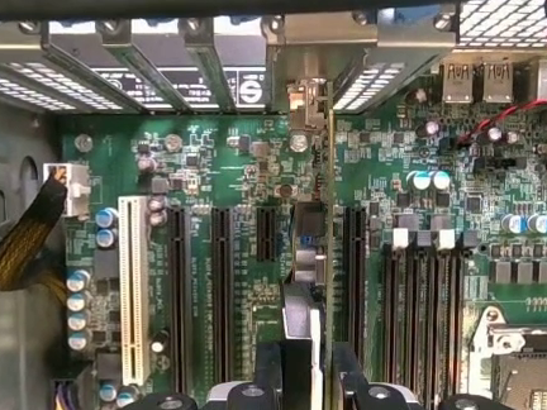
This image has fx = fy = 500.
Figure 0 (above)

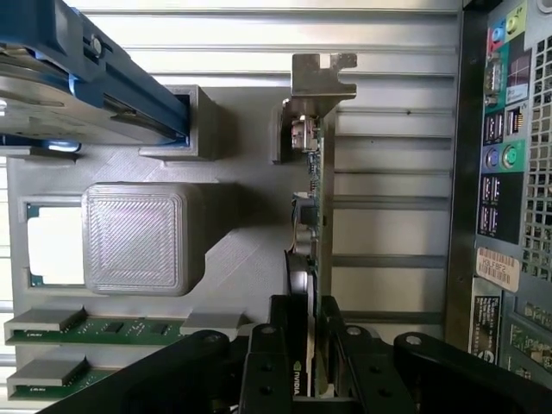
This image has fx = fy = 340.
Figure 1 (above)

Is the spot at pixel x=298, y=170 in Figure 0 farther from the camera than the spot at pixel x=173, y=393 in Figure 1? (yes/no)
Yes

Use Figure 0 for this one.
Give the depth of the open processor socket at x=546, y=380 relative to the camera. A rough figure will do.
24 centimeters

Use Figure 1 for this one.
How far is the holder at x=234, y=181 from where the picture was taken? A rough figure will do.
22 centimeters

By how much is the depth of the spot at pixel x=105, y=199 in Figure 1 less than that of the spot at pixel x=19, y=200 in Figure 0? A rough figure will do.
13 centimeters

